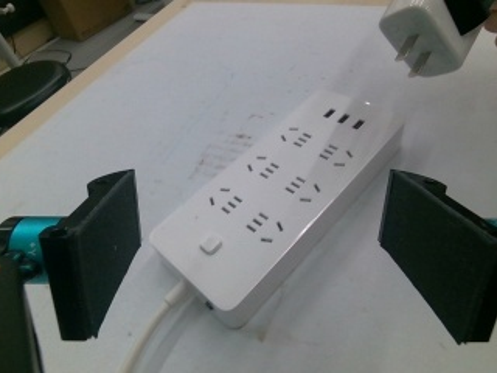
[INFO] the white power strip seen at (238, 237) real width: 90 mm
